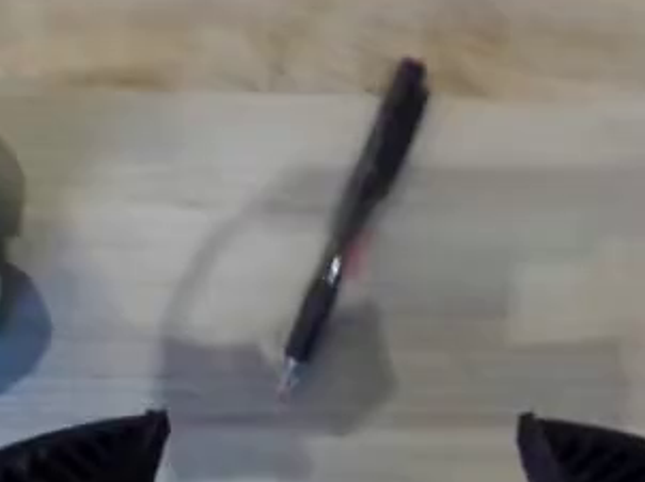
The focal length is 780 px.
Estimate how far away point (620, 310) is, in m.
0.326
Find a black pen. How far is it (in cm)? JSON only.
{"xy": [406, 94], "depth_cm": 30.4}
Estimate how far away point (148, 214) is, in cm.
31.2
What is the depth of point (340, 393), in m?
0.324
